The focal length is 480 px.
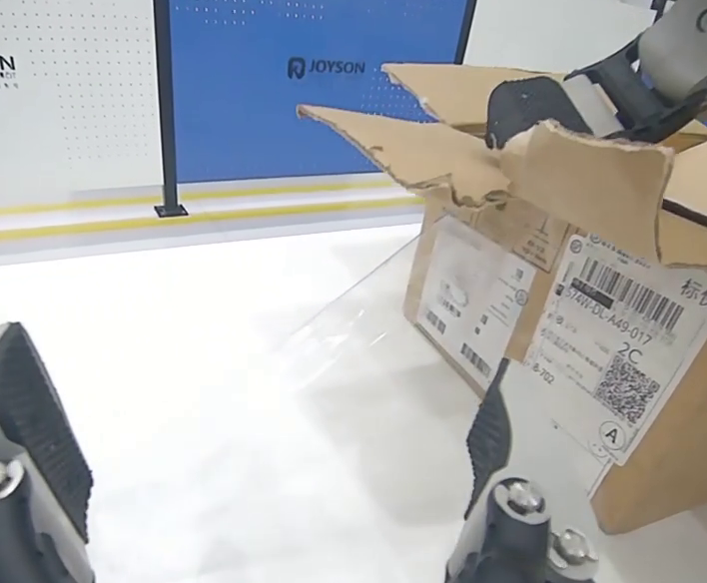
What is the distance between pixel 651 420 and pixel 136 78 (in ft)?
7.16

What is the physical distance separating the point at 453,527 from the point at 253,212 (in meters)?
2.23

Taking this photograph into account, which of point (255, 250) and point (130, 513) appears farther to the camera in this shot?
point (255, 250)

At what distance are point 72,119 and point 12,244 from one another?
575 millimetres

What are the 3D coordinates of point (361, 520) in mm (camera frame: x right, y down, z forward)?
(6, 120, 245)

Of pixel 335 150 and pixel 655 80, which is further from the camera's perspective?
pixel 335 150

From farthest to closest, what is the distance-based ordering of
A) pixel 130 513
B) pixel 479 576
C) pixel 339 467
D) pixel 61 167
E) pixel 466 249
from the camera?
pixel 61 167, pixel 466 249, pixel 339 467, pixel 130 513, pixel 479 576

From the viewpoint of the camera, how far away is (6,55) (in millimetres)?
1621

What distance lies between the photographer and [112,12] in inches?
69.51

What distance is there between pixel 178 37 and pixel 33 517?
88.72 inches

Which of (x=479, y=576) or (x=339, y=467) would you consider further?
(x=339, y=467)

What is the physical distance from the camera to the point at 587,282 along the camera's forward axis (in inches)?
10.79

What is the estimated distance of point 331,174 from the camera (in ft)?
8.58

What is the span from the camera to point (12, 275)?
40.4cm

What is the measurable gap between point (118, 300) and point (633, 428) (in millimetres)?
378

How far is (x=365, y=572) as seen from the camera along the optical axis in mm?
219

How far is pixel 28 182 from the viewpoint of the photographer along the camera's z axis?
6.033ft

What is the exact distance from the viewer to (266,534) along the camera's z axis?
226 millimetres

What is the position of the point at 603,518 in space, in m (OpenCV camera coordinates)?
(0.132, 0.121, 0.266)

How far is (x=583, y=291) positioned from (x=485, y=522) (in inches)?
8.53

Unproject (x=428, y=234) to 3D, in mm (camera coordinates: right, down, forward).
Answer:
(58, -44, 401)

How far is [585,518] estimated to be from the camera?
90 millimetres

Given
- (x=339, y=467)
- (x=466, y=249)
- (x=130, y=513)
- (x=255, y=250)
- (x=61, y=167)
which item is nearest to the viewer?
(x=130, y=513)
